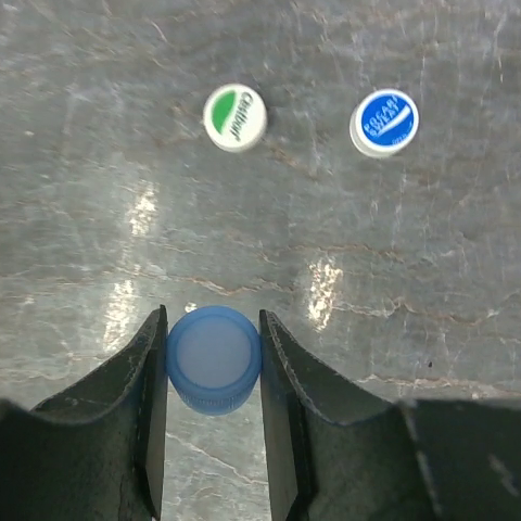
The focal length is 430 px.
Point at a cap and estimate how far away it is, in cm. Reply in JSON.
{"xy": [214, 344], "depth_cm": 13.5}
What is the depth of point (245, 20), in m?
0.218
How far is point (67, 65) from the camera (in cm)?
23.3
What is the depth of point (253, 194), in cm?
22.6
